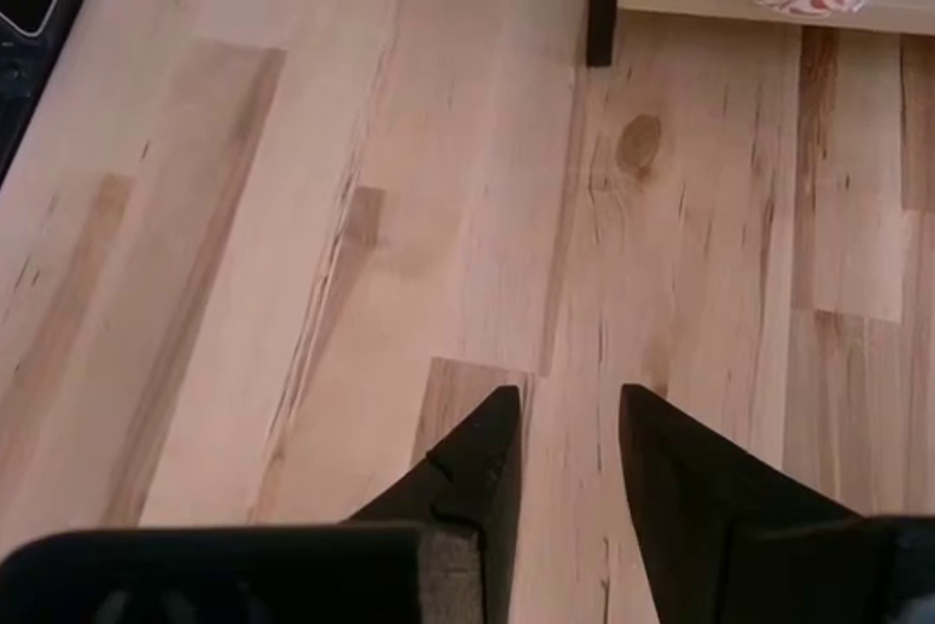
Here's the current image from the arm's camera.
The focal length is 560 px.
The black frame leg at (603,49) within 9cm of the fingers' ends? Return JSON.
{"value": false}
